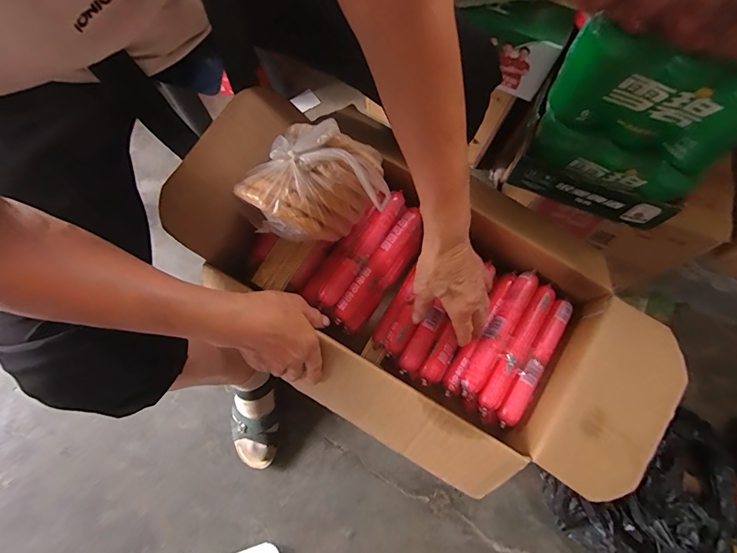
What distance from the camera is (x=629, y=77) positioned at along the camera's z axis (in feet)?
1.286

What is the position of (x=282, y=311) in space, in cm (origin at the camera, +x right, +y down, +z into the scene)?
(-8.1, 3.3, 37.6)

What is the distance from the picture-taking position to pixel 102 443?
701 millimetres

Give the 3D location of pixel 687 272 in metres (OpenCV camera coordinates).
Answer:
(0.557, -0.006, 0.697)

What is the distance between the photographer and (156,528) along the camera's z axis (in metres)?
0.673

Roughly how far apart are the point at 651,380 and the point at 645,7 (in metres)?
0.352

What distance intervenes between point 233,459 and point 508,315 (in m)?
0.534

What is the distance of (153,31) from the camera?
31.6 centimetres

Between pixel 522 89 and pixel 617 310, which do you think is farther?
pixel 522 89

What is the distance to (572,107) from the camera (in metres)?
0.450

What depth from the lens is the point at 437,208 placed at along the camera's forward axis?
1.142 ft

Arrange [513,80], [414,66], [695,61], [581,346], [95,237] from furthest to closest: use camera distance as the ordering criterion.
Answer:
[513,80], [581,346], [695,61], [95,237], [414,66]

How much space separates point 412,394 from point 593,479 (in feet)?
0.632

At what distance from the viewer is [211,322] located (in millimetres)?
335

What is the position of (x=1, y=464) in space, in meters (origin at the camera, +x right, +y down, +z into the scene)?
(-0.638, 0.328, 0.694)

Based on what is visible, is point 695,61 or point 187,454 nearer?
point 695,61

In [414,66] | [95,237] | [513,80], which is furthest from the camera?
[513,80]

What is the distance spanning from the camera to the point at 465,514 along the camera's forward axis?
26.96 inches

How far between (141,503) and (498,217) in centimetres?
74.0

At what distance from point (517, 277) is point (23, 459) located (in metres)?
0.873

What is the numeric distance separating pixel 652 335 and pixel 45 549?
96.8cm

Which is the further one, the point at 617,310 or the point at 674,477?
the point at 674,477

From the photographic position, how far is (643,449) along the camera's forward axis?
40.6 cm
